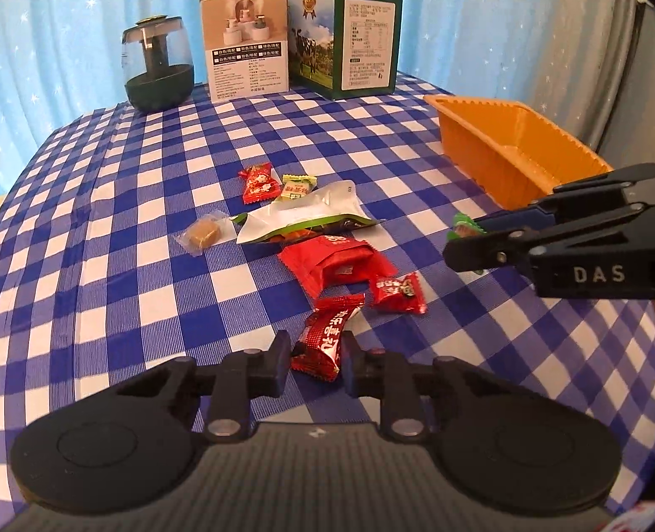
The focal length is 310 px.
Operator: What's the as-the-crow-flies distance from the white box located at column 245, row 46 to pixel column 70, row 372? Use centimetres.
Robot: 47.6
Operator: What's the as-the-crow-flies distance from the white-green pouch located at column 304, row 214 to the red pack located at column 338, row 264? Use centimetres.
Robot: 5.5
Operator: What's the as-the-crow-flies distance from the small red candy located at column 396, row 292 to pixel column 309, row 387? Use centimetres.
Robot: 7.7
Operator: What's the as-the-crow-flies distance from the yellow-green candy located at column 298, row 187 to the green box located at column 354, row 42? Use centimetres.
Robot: 29.2
